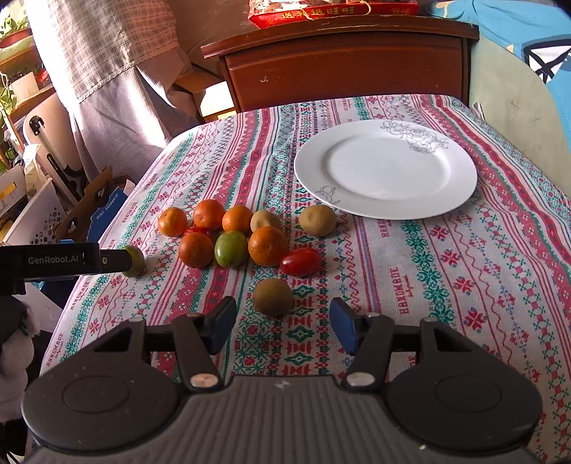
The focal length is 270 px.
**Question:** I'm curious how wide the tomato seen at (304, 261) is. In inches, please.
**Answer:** Around 0.8 inches

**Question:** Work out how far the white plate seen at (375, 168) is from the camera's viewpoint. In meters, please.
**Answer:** Around 0.271 meters

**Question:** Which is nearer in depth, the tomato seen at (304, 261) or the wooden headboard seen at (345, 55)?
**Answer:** The tomato

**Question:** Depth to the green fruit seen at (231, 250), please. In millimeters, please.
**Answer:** Around 210 millimeters

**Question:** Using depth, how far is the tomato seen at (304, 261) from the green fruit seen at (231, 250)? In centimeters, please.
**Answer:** Around 6.0 centimeters

